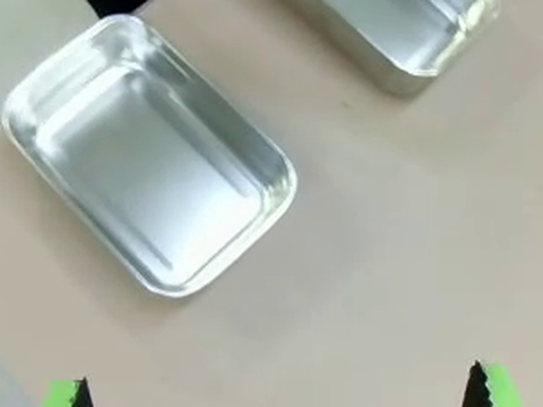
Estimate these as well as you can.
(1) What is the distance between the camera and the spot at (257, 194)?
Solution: 18.7 inches.
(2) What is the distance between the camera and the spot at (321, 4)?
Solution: 18.7 inches.
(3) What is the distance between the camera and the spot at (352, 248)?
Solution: 18.8 inches.
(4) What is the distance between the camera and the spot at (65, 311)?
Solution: 17.2 inches.
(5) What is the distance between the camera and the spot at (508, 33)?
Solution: 21.7 inches.
